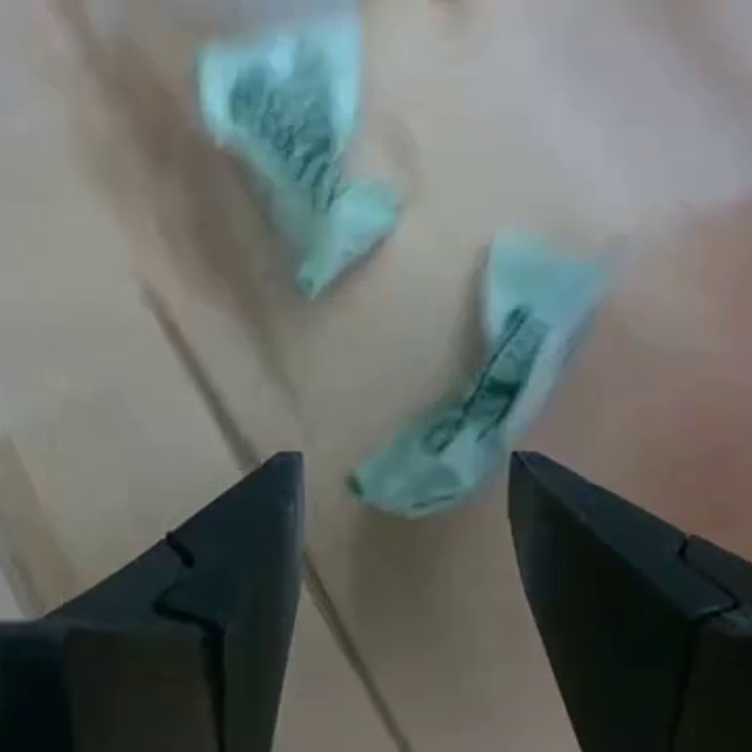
Input: Find the depth of the wrapper at pixel (466, 418). Round it.
Output: 4 inches
